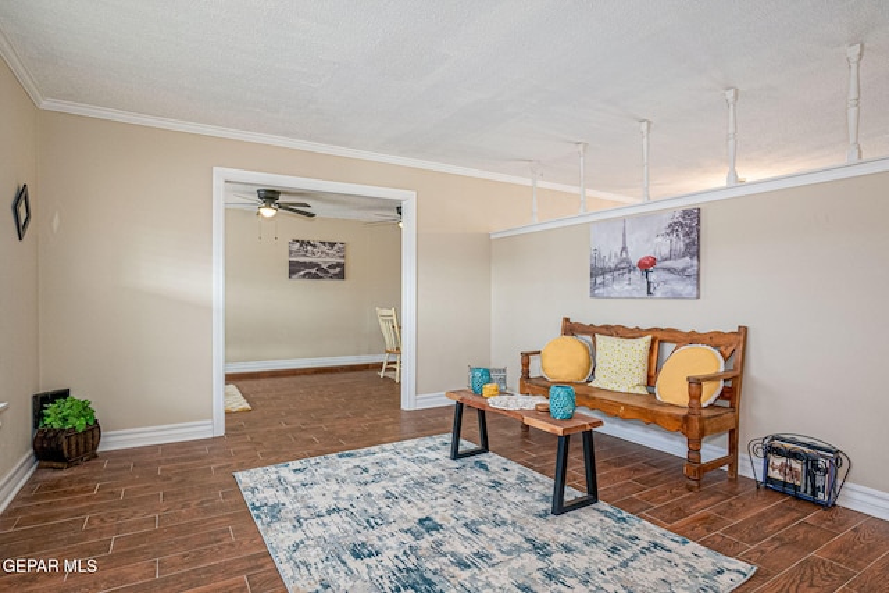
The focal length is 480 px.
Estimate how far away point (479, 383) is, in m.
3.475
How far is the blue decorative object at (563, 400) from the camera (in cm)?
278.9
